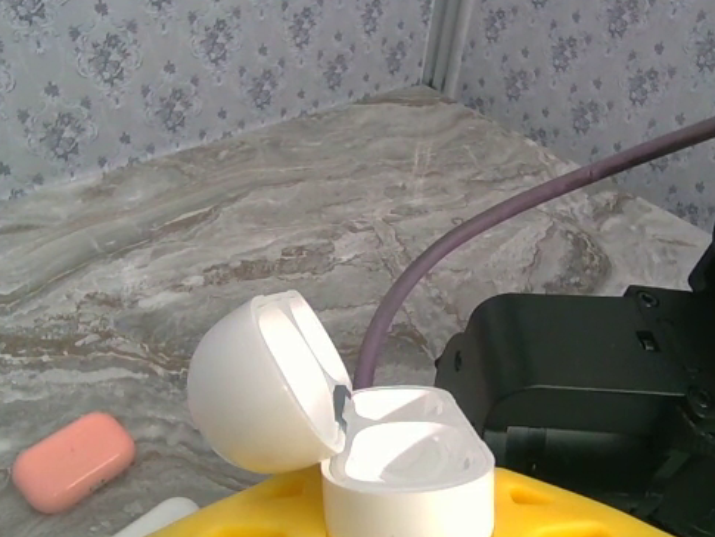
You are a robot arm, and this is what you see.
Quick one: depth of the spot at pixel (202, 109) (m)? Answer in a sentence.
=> From the lens, the spot at pixel (202, 109) is about 0.663 metres away.
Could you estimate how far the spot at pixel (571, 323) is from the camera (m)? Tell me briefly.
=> The depth of the spot at pixel (571, 323) is 0.159 metres.
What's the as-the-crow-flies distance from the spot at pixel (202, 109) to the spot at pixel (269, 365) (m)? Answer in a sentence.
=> The real-world distance between the spot at pixel (202, 109) and the spot at pixel (269, 365) is approximately 0.641 metres.
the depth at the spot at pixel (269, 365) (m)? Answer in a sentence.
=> The spot at pixel (269, 365) is at a depth of 0.072 metres.
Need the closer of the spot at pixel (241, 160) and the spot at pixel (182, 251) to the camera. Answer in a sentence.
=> Of the two, the spot at pixel (241, 160) and the spot at pixel (182, 251), the one nearest the camera is the spot at pixel (182, 251).
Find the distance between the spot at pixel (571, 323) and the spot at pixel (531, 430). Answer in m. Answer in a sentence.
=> Going straight from the spot at pixel (571, 323) to the spot at pixel (531, 430) covers 0.032 metres.
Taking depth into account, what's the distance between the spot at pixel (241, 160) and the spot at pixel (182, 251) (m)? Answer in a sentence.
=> Taking depth into account, the spot at pixel (241, 160) and the spot at pixel (182, 251) are 0.166 metres apart.
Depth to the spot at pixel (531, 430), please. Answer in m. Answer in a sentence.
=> From the lens, the spot at pixel (531, 430) is about 0.160 metres away.
